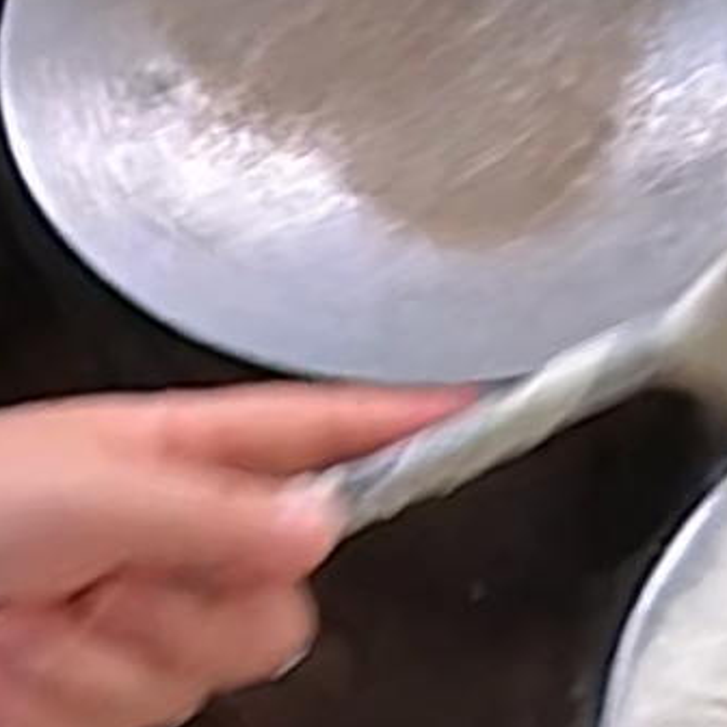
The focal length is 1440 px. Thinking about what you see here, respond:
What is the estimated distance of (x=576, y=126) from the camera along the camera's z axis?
0.607 metres

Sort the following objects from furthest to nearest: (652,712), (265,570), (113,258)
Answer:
(113,258) → (652,712) → (265,570)

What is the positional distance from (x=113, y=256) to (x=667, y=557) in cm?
25.5

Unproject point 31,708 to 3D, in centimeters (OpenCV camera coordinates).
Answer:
(-6.9, 7.2, 29.8)

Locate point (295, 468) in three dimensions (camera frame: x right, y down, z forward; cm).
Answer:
(-1.5, 2.3, 31.2)

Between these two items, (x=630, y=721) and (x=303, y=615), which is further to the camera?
(x=630, y=721)

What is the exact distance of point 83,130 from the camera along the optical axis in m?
0.630

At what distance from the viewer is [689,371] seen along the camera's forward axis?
1.076ft

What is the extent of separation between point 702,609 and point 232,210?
248mm

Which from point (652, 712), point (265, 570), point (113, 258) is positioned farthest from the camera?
point (113, 258)

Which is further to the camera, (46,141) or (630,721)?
(46,141)

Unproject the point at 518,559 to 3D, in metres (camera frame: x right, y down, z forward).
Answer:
(0.076, 0.096, 0.703)

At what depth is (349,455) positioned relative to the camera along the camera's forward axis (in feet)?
1.031

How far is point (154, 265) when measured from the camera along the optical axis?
59.9cm

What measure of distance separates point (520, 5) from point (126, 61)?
171mm

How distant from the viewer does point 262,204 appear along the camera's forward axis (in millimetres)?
602

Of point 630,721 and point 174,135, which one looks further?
point 174,135

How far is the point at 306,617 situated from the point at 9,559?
65 millimetres

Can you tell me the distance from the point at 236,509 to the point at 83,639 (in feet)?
0.134

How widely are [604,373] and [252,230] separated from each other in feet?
0.974

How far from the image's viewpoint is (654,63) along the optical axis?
62.2 centimetres

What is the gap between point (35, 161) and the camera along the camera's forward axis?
2.064ft

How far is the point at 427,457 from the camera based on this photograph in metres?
0.317
